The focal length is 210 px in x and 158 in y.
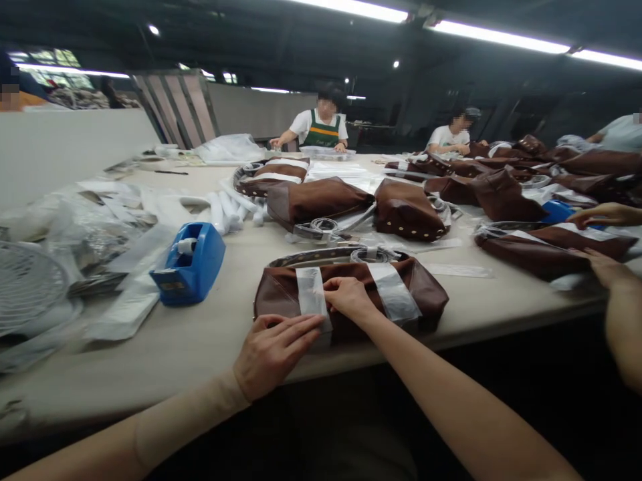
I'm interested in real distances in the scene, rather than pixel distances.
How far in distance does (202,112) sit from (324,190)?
1777 millimetres

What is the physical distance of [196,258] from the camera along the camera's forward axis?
434 mm

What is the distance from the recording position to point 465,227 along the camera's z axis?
2.381 feet

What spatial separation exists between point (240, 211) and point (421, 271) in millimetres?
573

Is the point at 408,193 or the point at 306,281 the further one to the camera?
the point at 408,193

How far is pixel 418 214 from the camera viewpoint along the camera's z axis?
1.892 feet

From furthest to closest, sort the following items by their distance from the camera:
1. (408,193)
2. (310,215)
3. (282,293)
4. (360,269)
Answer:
(408,193), (310,215), (360,269), (282,293)

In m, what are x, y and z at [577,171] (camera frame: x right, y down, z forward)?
(1.317, -0.471, 1.012)

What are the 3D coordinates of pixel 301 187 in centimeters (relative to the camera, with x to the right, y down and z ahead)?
(-5.8, -21.1, 65.3)

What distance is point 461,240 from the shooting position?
2.143 ft

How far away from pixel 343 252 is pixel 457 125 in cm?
239.5

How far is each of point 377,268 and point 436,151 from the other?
2116 millimetres

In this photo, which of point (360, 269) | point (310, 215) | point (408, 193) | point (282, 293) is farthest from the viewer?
point (408, 193)

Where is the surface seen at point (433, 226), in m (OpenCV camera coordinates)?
(0.314, -0.053, 0.579)

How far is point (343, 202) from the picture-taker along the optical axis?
648 mm

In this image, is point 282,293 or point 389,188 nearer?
point 282,293

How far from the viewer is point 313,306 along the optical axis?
35.2 centimetres

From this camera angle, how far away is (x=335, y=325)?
33.6 centimetres

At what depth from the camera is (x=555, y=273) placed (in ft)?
1.495

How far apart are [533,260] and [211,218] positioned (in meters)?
0.834

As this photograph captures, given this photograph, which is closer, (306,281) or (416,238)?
(306,281)

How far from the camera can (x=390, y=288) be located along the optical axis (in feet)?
1.217

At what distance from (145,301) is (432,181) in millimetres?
1091
